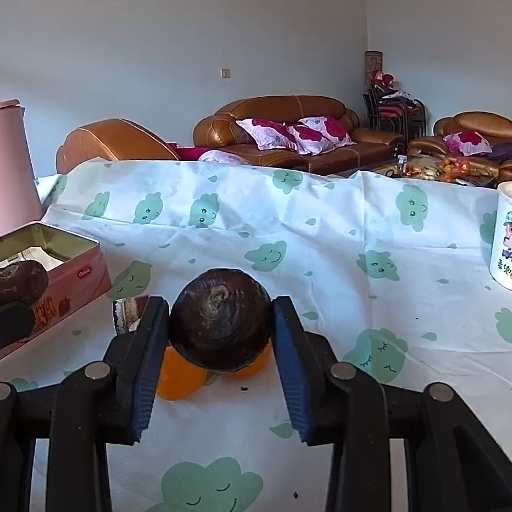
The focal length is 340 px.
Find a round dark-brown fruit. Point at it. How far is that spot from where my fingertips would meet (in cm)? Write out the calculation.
Where the fingertips would meet: at (219, 312), depth ≈ 12.9 cm
Round dark-brown fruit: at (223, 315), depth ≈ 11.0 cm
Ahead = object depth − fingertip depth = 11.0 − 12.9 = -1.9 cm
Right of the fingertips ≈ 0.1 cm
Down from the fingertips ≈ -0.4 cm
Total distance = √(ahead² + right² + down²) = √((-1.9)² + 0.1² + (-0.4)²) = 1.9 cm
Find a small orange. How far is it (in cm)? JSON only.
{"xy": [180, 377], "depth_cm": 18.4}
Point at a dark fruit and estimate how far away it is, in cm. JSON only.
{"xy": [21, 280], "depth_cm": 14.4}
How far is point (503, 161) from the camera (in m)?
2.35
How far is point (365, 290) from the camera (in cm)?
28.2
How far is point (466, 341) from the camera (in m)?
0.20
